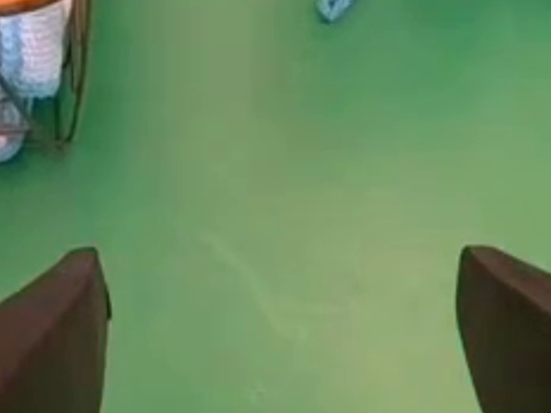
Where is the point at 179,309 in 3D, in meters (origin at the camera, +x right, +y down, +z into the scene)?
(-0.031, 0.032, 0.243)

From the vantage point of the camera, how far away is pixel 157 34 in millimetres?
273

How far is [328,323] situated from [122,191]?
0.263 ft

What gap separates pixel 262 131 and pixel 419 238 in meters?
0.063

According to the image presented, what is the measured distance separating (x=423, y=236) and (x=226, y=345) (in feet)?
0.241

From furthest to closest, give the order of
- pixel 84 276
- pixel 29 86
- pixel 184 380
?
pixel 184 380 > pixel 29 86 > pixel 84 276

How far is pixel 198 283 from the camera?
0.808ft

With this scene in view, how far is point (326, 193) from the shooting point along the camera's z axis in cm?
25.9

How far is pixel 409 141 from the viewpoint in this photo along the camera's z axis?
0.875ft

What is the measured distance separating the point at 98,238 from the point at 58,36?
79mm

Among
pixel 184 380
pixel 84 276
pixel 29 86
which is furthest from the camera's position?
pixel 184 380

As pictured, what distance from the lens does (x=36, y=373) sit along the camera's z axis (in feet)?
0.240

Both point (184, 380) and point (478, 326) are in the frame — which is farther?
point (184, 380)

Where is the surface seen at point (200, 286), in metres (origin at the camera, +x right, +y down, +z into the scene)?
(-0.024, 0.025, 0.246)

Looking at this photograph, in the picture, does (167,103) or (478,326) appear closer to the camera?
(478,326)

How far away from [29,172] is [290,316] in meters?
0.100

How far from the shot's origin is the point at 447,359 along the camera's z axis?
244 millimetres

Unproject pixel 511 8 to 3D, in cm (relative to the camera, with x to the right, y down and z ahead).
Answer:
(8.6, -7.3, 28.6)

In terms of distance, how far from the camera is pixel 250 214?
0.254 m

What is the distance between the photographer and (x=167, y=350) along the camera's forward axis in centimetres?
23.9

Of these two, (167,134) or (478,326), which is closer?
(478,326)

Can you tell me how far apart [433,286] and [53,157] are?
0.133m

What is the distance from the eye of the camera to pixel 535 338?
3.46 inches
